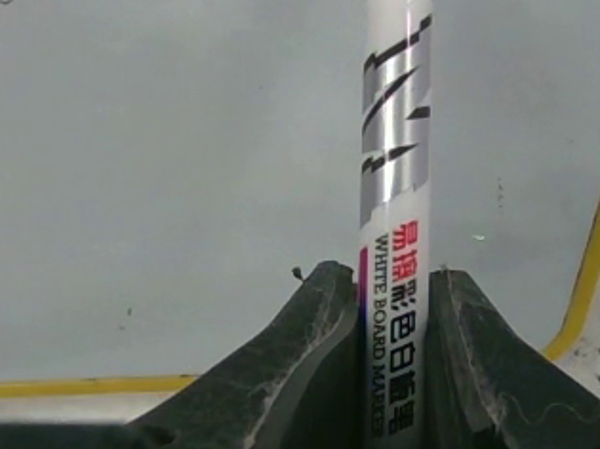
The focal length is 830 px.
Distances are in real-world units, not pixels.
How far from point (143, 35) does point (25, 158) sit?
0.153 feet

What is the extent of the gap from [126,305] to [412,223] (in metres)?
0.125

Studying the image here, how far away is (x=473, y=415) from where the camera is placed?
0.077 m

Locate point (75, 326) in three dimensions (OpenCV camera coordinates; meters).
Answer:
(-0.059, 0.027, 0.232)

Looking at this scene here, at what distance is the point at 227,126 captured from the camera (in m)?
0.176

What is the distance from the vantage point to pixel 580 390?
3.27 inches

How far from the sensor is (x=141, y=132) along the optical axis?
0.181m

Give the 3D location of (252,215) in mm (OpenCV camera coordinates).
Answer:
(-10, -2, 194)

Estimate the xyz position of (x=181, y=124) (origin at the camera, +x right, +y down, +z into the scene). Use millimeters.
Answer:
(-24, -21, 178)

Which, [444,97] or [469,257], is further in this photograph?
[469,257]

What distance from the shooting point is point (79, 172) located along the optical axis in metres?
0.192

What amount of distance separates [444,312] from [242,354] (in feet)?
0.094

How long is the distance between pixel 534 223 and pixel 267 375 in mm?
108

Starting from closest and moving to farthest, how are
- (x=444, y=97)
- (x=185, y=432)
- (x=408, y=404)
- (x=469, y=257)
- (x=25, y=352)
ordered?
(x=185, y=432) < (x=408, y=404) < (x=444, y=97) < (x=469, y=257) < (x=25, y=352)

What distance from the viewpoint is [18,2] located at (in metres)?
0.163

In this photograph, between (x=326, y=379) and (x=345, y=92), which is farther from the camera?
(x=345, y=92)

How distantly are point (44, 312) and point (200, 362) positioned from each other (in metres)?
0.043

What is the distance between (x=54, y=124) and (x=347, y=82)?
0.212ft

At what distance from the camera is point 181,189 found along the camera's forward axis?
0.191 meters

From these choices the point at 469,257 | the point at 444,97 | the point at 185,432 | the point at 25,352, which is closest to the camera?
the point at 185,432

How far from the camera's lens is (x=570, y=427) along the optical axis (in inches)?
2.88

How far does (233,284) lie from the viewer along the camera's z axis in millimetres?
211

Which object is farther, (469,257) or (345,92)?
(469,257)
